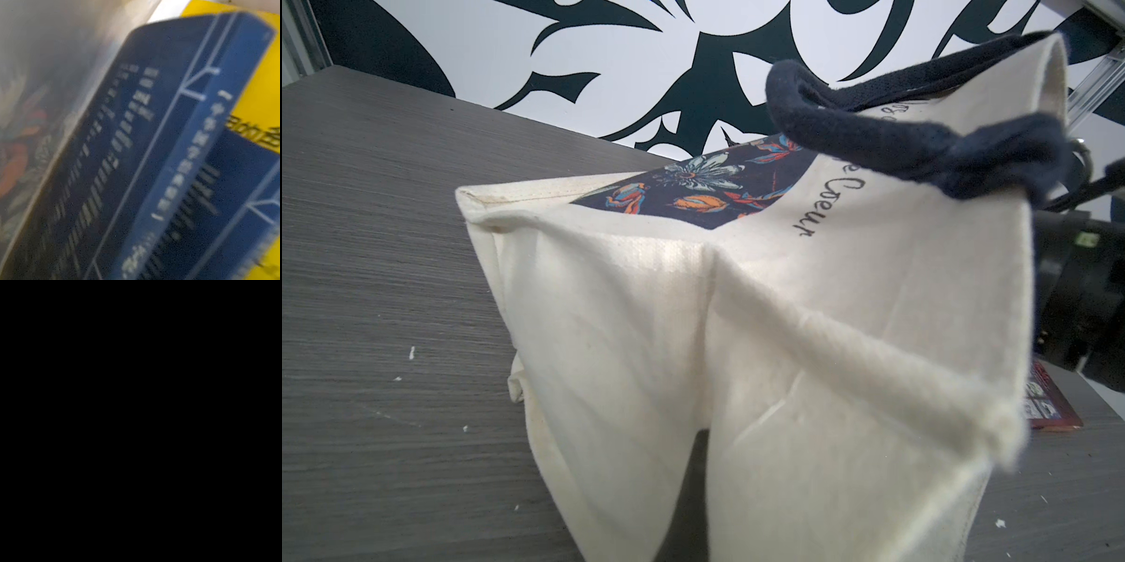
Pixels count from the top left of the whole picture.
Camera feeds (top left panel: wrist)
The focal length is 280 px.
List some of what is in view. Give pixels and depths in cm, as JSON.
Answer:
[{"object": "blue book", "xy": [172, 190], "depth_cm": 8.6}]

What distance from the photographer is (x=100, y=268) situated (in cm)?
8.8

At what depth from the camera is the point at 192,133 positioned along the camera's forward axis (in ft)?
0.288

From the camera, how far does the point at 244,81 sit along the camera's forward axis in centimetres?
8.8

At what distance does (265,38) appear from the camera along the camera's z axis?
0.087 meters

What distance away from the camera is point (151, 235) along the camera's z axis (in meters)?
0.083

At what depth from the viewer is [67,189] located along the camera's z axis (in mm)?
139

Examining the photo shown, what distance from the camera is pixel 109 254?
8.8 cm

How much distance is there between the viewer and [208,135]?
0.289ft
